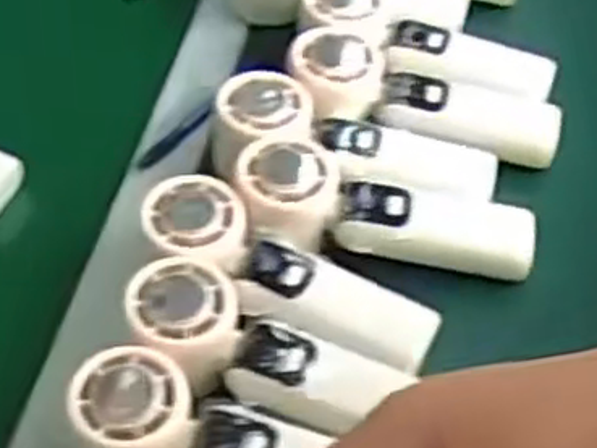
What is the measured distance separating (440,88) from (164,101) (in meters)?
0.182

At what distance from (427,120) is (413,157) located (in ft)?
0.110

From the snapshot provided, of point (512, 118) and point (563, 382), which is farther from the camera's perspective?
point (512, 118)

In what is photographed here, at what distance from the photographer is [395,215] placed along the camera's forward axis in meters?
0.591

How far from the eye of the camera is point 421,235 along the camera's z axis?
0.587 m

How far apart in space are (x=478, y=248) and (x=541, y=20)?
0.223 metres

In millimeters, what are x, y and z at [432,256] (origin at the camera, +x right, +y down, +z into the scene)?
(73, 17, 592)

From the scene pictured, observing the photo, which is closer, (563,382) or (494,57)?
(563,382)

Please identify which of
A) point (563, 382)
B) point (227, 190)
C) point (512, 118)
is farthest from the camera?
point (512, 118)

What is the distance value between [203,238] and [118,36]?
2.419ft

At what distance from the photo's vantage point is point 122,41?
1243 millimetres

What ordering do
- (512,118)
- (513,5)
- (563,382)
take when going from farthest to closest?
(513,5)
(512,118)
(563,382)

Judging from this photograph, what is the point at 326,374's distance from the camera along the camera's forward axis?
528 mm

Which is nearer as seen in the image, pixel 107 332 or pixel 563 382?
pixel 563 382

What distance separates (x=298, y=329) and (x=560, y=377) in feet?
0.800

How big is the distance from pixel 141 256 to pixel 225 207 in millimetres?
88

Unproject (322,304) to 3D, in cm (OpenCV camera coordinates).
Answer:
(1.2, 4.2, 55.7)

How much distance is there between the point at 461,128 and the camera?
0.641 meters

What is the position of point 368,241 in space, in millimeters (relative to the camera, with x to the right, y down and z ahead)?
(38, 9, 585)

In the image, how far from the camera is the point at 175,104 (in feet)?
2.295

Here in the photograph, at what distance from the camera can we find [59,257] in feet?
2.260

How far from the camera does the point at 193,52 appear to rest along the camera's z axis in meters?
0.710

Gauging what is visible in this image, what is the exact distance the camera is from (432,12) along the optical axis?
713 mm
